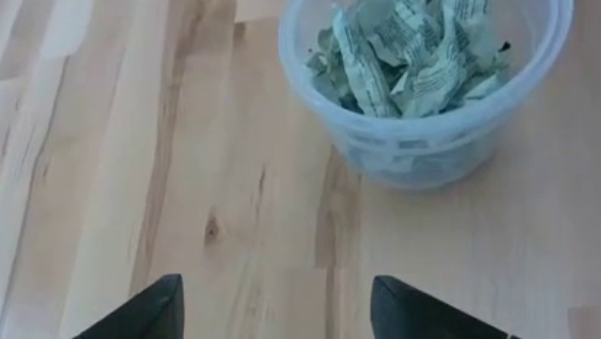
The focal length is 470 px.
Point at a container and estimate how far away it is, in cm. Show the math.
Position in the image: (417, 152)
Edge pixels: (283, 67), (550, 67)
Apparent span = 550 - 283 = 267 px
Real span ≈ 9.5 cm
Depth = focal length * real span / apparent span = 470 * 9.5 / 267 = 16.7 cm
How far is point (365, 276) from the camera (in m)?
0.234
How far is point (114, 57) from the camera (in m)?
0.358
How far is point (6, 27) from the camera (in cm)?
42.3
